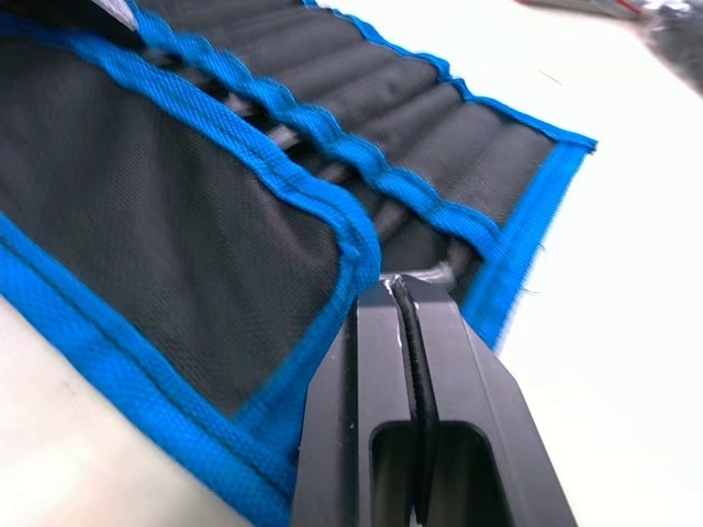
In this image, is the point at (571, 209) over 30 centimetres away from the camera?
No.
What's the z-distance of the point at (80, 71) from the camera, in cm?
12.7 centimetres.
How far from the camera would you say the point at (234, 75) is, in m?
0.137 metres.
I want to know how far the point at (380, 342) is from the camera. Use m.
0.069 metres.
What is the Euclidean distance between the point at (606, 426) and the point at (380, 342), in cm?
6.4 centimetres.
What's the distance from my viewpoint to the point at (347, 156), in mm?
125 millimetres.
